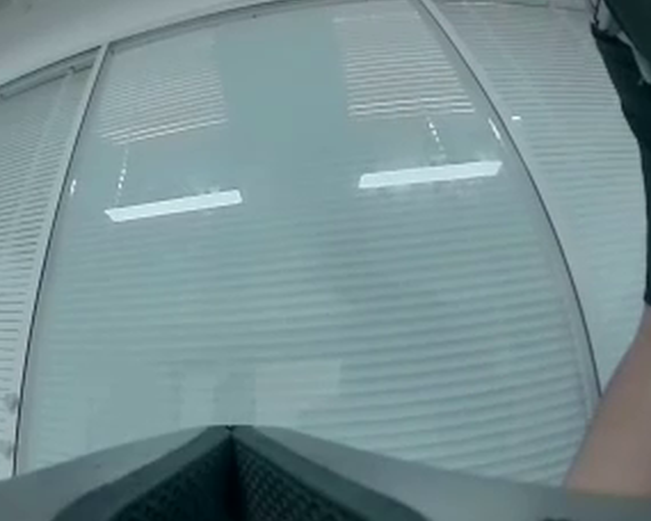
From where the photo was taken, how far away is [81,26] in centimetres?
93.7

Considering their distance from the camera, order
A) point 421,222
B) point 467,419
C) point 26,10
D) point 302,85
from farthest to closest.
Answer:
point 26,10 → point 302,85 → point 421,222 → point 467,419

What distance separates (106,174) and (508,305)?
2.933 feet

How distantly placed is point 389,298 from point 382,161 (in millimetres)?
290

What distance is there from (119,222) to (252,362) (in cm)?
42.1

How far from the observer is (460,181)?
709 millimetres

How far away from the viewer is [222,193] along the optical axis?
0.69 metres

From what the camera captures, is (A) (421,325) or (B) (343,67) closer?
(A) (421,325)

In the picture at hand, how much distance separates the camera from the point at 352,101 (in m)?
0.79

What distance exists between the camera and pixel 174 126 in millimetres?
754

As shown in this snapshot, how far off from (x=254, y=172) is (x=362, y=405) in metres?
0.49

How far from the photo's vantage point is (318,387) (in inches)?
21.77

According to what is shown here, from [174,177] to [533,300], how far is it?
75.5 cm

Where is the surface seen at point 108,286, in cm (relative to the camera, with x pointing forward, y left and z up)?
(59.6, 43.0, -5.6)

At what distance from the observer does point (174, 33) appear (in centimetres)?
90.8

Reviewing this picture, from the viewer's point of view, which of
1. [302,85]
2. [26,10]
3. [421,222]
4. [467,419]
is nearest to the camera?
[467,419]

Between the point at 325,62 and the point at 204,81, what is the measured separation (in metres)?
0.32

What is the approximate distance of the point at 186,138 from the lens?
742 millimetres

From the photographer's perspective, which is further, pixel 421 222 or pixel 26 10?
pixel 26 10

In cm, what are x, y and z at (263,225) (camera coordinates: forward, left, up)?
(66.1, 11.7, 6.9)

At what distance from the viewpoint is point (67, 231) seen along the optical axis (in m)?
0.64

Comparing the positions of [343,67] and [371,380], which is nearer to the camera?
[371,380]

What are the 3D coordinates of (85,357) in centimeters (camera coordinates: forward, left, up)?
(54.0, 44.9, -19.6)
